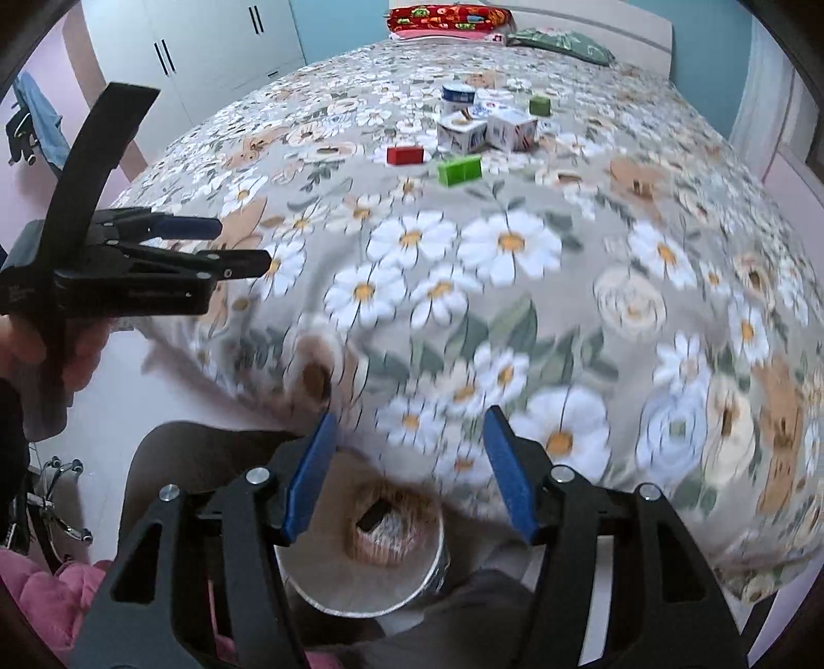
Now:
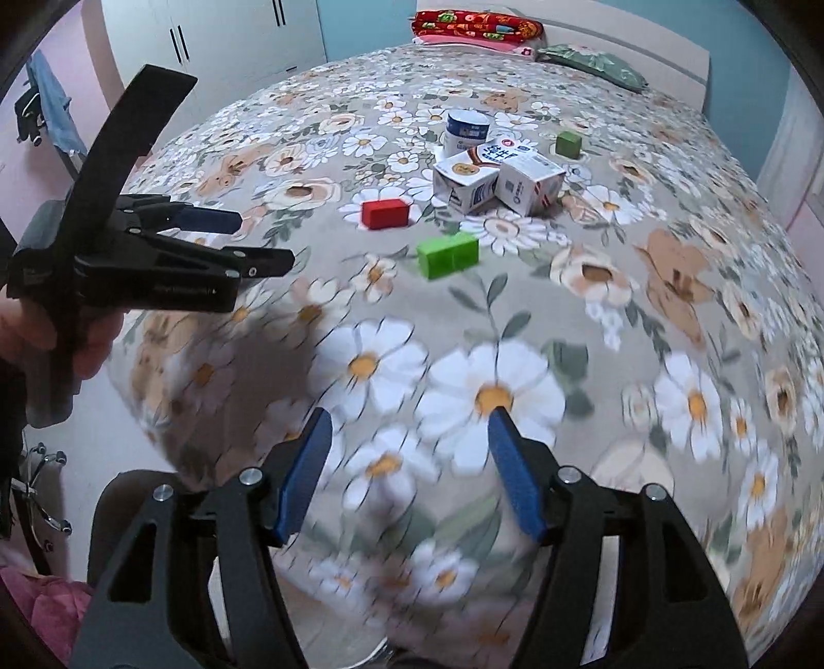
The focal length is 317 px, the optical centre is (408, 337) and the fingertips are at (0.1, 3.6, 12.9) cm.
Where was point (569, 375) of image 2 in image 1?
[561, 229]
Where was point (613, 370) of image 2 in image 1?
[593, 229]
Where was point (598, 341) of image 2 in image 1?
[578, 215]
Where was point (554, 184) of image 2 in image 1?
[530, 128]
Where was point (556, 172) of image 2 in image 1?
[531, 119]
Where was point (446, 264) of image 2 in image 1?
[459, 176]
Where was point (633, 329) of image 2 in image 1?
[602, 207]
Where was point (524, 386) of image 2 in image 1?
[530, 232]
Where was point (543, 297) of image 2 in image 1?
[532, 191]
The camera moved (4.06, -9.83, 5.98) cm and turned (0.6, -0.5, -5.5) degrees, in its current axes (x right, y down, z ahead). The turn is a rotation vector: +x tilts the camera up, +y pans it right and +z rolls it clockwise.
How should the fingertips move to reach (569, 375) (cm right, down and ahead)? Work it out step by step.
Match in image 1: (561, 229)
Lens distortion: too large to triangulate
Estimated depth ≈ 17.0 cm
Right of the camera ≈ 9.6 cm
Down from the camera ≈ 2.3 cm
Offset = (right, down, depth) − fingertips = (9.6, 2.3, 17.0) − (0.1, 3.6, 12.9) = (9.5, -1.3, 4.1) cm
Would the fingertips close on that exact spot? no
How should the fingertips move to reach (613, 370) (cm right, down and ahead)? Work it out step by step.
Match in image 1: (593, 229)
Lens distortion: too large to triangulate
Estimated depth ≈ 17.0 cm
Right of the camera ≈ 13.0 cm
Down from the camera ≈ 2.1 cm
Offset = (right, down, depth) − fingertips = (13.0, 2.1, 17.0) − (0.1, 3.6, 12.9) = (12.9, -1.5, 4.1) cm
Would the fingertips close on that exact spot? no
